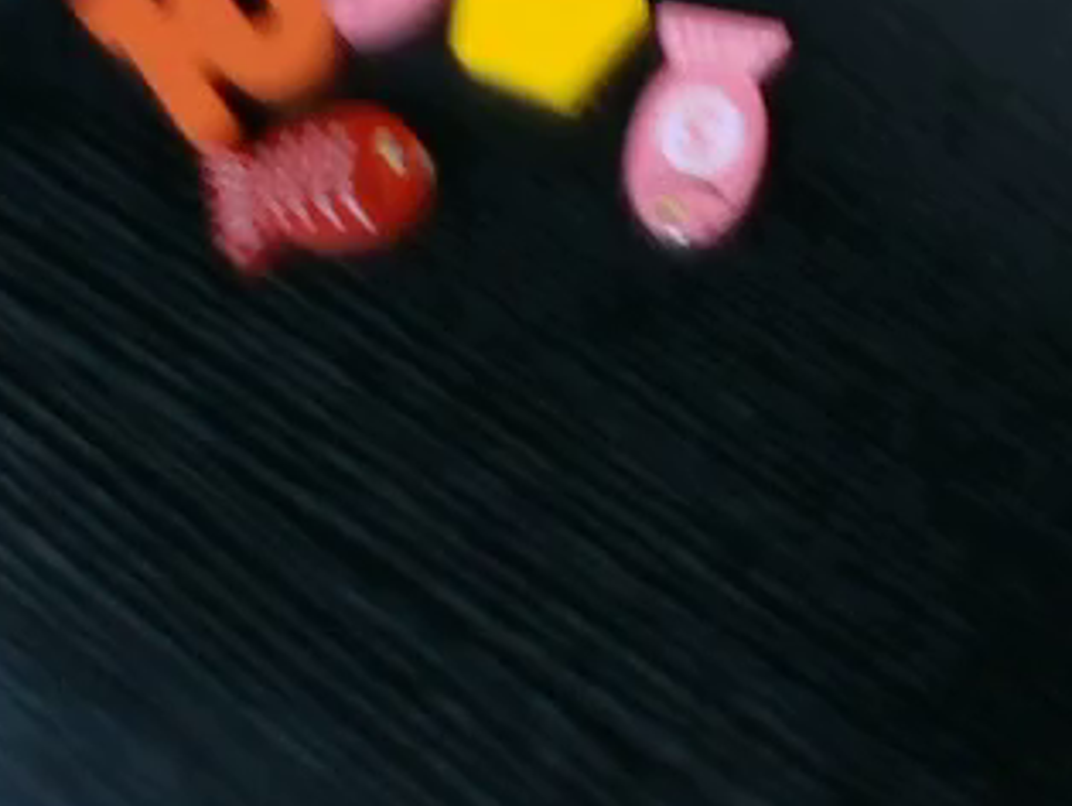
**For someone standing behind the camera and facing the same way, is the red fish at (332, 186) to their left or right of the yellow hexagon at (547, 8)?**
Left.

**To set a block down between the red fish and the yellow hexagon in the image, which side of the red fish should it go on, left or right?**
Right.

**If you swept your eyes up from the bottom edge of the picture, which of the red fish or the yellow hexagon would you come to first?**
The red fish.

